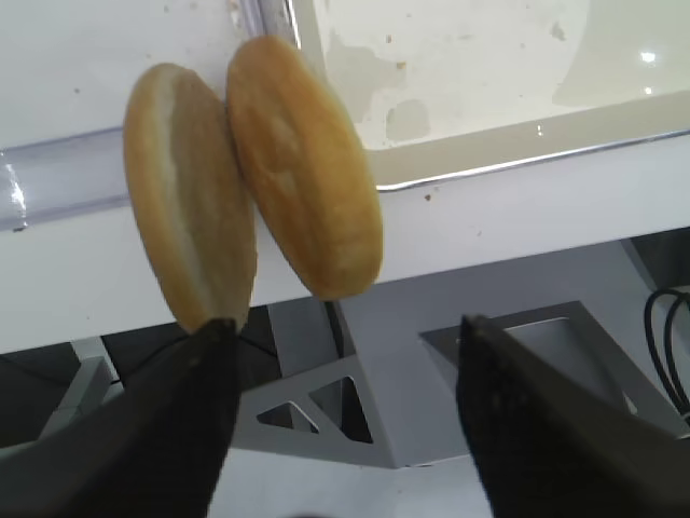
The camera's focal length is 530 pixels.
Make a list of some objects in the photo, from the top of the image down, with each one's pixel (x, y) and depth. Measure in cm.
1. clear plastic container: [73, 66], 21.2 cm
2. beige plastic tray: [432, 90], 22.8 cm
3. bread roll: [302, 158], 14.9 cm
4. bread roll: [192, 207], 15.1 cm

